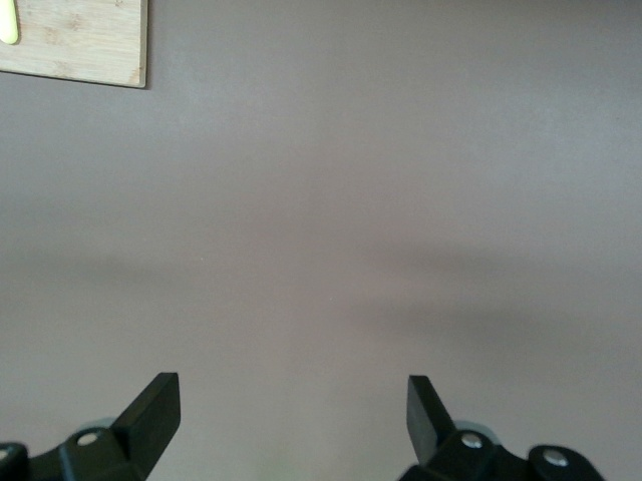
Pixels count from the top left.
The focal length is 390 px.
Straight-line distance, the point at (153, 60) to the point at (336, 94)?
A: 39.1 cm
B: 64.5 cm
C: 23.7 cm
D: 106.4 cm
C
The point at (216, 279) is how far from the point at (441, 116)?
A: 9.2 cm
B: 14.7 cm
C: 37.6 cm
D: 23.5 cm
C
How far away does the point at (336, 94) sit from the point where this was shot?
A: 49.5 cm
B: 24.9 cm
C: 98.3 cm
D: 12.5 cm
A
Along the viewing direction, how far away is the point at (450, 439)?
A: 10.8 cm
B: 35.7 cm
C: 19.6 cm
D: 5.9 cm
A
If I'm looking through this camera, how far away is the point at (213, 354)?
A: 57.8 cm
B: 39.2 cm
C: 85.3 cm
D: 125.9 cm
A
